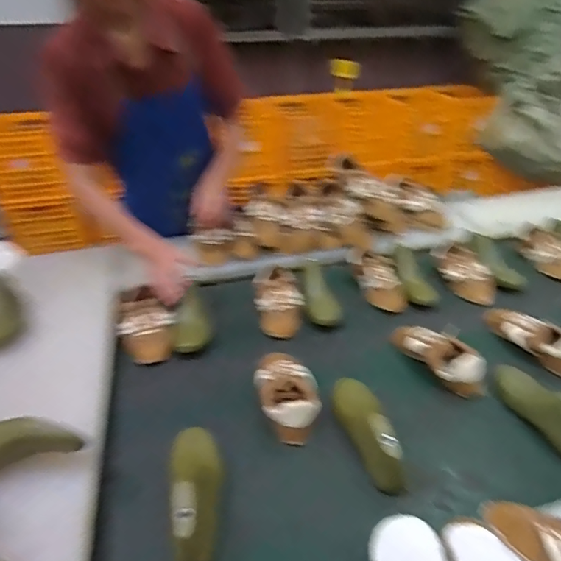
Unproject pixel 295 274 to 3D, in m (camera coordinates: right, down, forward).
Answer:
(0.043, -0.010, 1.183)

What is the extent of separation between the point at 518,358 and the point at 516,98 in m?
1.315

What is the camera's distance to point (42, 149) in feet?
8.342

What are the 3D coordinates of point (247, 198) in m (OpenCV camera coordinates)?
(-0.080, -0.208, 1.322)

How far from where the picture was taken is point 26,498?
25.40 inches

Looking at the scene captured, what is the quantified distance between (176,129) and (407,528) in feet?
4.055

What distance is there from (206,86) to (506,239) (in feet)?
3.070

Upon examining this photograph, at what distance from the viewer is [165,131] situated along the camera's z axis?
4.608ft

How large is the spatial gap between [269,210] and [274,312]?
1.252 ft

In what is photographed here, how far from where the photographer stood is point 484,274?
1.141 m

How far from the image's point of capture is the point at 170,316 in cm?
105.4

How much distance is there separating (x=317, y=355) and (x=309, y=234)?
0.428m

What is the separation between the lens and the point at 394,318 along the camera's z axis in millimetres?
1074

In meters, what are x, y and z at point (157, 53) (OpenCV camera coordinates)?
(-0.256, -0.483, 1.165)

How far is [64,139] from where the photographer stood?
128.4 centimetres

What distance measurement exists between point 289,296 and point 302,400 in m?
0.361

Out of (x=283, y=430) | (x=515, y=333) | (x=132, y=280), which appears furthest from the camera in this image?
(x=132, y=280)

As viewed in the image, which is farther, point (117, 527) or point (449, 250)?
point (449, 250)

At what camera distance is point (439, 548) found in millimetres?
455

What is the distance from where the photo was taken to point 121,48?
1.145 meters

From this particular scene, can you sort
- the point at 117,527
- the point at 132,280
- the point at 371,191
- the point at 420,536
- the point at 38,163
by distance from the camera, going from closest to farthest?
1. the point at 420,536
2. the point at 117,527
3. the point at 132,280
4. the point at 371,191
5. the point at 38,163

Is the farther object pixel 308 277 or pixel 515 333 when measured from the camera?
pixel 308 277

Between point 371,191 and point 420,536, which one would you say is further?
point 371,191
